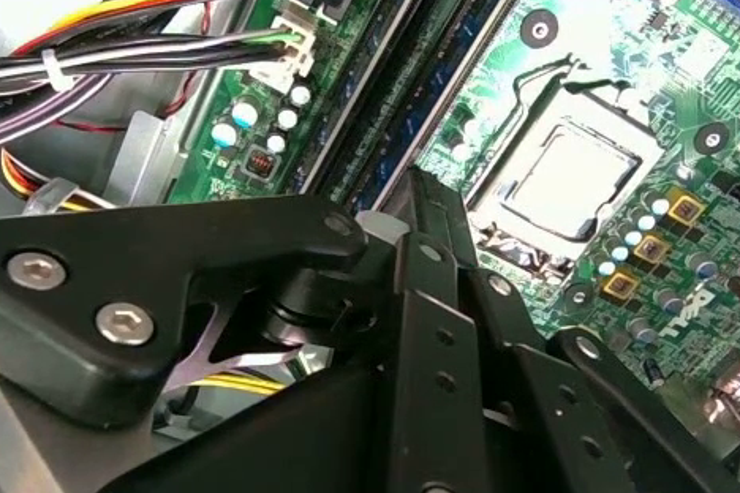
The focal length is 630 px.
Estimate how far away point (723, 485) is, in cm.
9.8
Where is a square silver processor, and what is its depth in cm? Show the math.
Position in the image: (576, 160)
Opposite edges: (516, 239), (615, 110)
Size in pixels = √((615 − 516)² + (239 − 110)²) = 163 px
Real size ≈ 5.5 cm
Distance from the camera = focal length × real size ÷ size in pixels = 630 × 5.5 ÷ 163 = 21.3 cm
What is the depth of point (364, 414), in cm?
8.5
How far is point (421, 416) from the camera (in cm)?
7.7
